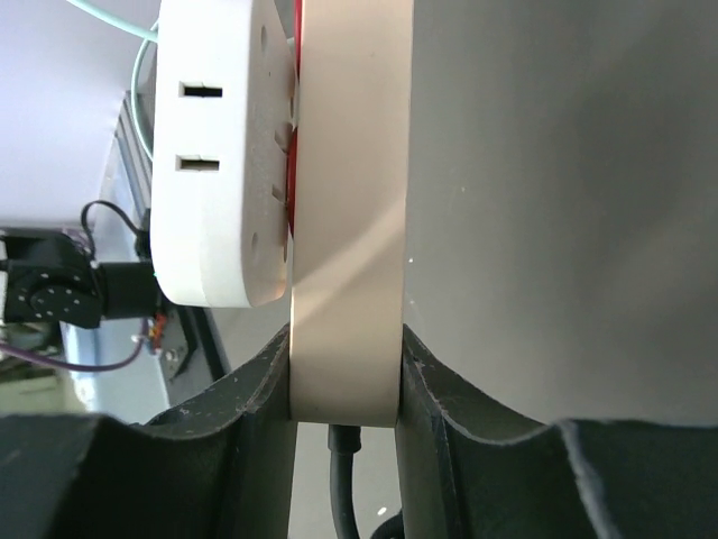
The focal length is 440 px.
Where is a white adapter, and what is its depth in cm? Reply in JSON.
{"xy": [226, 64], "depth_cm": 9.0}
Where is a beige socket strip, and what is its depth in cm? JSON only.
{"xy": [352, 163], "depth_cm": 11.3}
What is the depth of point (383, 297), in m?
0.114
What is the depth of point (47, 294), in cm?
39.3
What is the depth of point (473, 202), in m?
0.197
